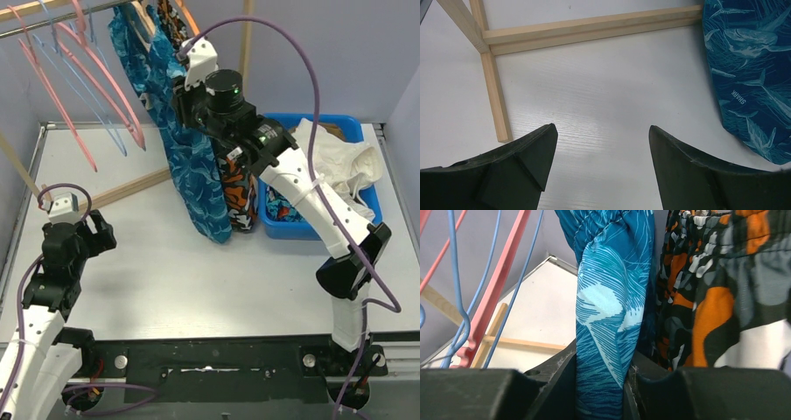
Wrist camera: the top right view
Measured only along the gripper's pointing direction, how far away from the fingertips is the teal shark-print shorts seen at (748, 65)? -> 14.2 cm ahead.
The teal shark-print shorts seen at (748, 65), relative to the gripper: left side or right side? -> Right, as far as I can tell.
